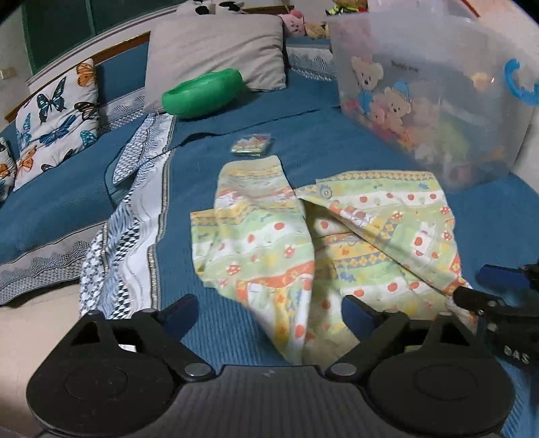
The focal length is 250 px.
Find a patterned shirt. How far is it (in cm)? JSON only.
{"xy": [270, 236], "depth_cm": 22.6}
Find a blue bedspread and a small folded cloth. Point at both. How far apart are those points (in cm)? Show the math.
Blue bedspread: at (354, 135), depth ≈ 43.7 cm
Small folded cloth: at (251, 146), depth ≈ 42.8 cm
Gap in the image plane ≈ 19.8 cm
Depth gap = 43.7 - 42.8 = 0.9 cm
Distance = sqrt(gap in the image plane^2 + depth gap^2) = sqrt(19.8^2 + 0.9^2) = 19.8 cm
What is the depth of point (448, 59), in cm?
18.3
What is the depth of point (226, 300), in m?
0.24
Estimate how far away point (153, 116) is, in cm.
91.1
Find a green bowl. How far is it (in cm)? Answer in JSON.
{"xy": [202, 93], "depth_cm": 59.6}
